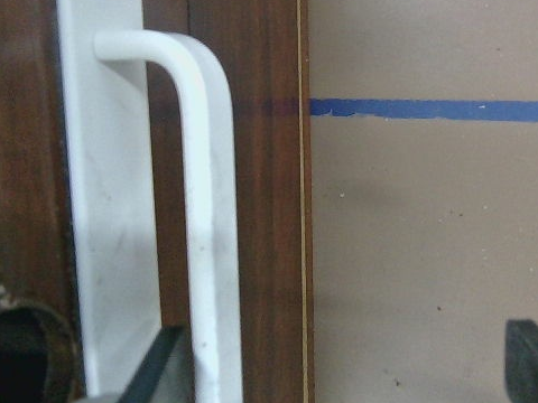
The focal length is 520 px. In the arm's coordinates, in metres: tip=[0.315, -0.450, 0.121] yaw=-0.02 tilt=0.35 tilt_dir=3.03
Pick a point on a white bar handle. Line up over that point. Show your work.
White bar handle: at (210, 212)
Going straight down, the gripper lands at: (410, 237)
Gap right in the picture ≈ -0.019 m
Gap up in the picture ≈ 0.046 m
Picture right, in the arm's axes = (cos(yaw), sin(yaw)) = (cos(-0.02), sin(-0.02)) = (1.000, -0.020)
Picture up, in the arm's axes = (-sin(yaw), cos(yaw)) = (0.020, 1.000)
Move = gap right · picture right + gap up · picture up = -0.019 · (1.000, -0.020) + 0.046 · (0.020, 1.000) = (-0.018, 0.046) m
Goal = tip + move = (0.315, -0.450) + (-0.018, 0.046) = (0.297, -0.404) m
Length of the move = √((-0.018)² + 0.046²) = 0.049 m
Lined up to begin with (within 0.02 m)? 0.049 ≥ 0.02, so no
